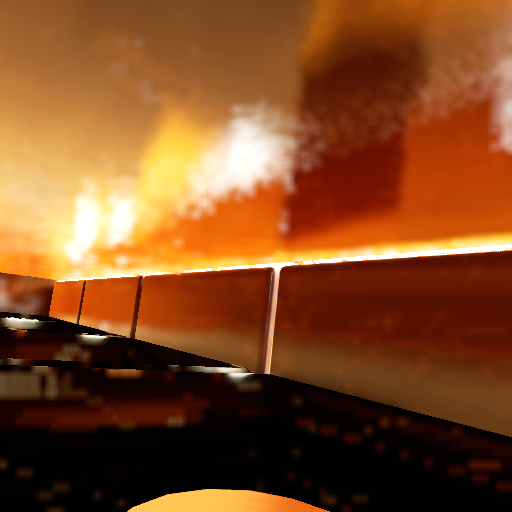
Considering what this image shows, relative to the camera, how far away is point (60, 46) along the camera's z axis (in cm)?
4.7

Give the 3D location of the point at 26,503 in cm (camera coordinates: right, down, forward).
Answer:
(-6.0, 6.5, 11.6)

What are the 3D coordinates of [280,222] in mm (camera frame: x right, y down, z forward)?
(6, -9, 115)

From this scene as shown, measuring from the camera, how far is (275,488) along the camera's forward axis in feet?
0.49

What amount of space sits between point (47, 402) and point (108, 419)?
1.8 centimetres

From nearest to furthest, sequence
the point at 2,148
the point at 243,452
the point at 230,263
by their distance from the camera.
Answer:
the point at 2,148, the point at 243,452, the point at 230,263

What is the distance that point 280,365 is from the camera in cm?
16.6

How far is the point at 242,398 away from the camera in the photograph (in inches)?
6.15

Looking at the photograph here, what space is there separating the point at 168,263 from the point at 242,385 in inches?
3.89

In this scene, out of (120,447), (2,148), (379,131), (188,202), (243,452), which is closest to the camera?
(379,131)

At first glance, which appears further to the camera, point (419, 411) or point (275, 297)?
point (275, 297)

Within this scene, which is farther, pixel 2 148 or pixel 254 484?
pixel 254 484

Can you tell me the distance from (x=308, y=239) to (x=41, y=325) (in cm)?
33.8

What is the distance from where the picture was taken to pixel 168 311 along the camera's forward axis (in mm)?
256

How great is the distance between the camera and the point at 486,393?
0.10m

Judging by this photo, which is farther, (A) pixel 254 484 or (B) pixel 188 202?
(A) pixel 254 484

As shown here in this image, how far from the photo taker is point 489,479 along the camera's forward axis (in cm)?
9.5

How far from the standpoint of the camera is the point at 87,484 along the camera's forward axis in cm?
12.5

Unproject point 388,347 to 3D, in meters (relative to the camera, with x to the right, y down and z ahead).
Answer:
(0.039, 0.027, 0.128)

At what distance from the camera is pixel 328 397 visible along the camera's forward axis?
13.7cm

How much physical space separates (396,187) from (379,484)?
0.08 meters

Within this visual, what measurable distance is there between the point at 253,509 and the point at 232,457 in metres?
0.08

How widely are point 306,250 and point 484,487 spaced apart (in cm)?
8.3
